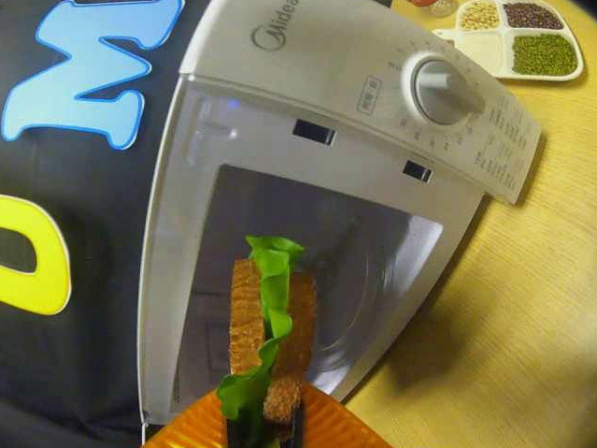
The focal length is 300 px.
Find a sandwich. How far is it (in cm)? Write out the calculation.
Position in the image: (271, 310)
Edges: (229, 340), (311, 351)
Size in pixels = √((311 − 229)² + (351 − 340)²) = 83 px
Real size ≈ 3.5 cm
Distance = focal length × real size ÷ size in pixels = 300 × 3.5 ÷ 83 = 12.7 cm
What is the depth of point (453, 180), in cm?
16.8
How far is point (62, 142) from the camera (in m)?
0.377
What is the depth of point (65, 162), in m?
0.394
